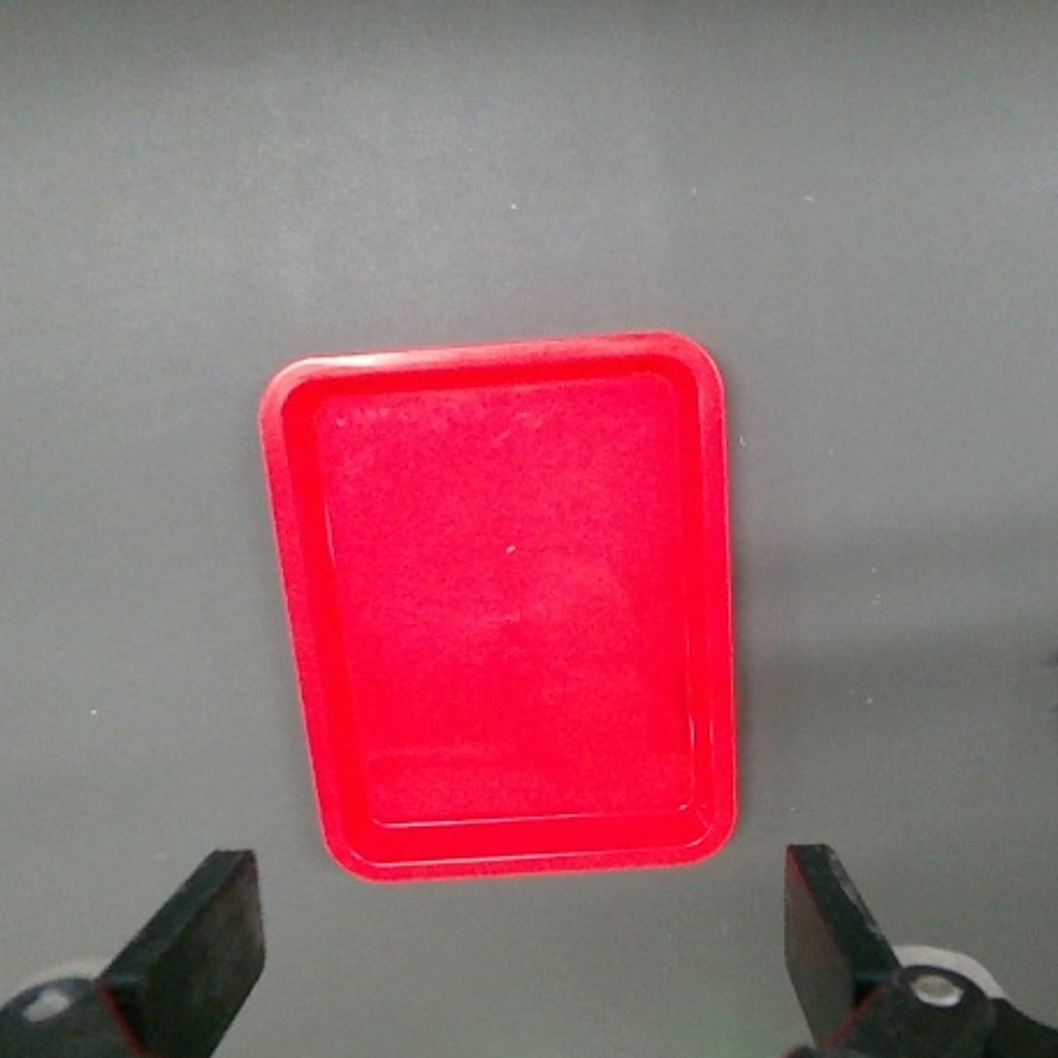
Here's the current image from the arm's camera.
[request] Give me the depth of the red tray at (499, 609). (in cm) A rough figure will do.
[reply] 57
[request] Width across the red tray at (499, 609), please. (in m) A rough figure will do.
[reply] 0.27
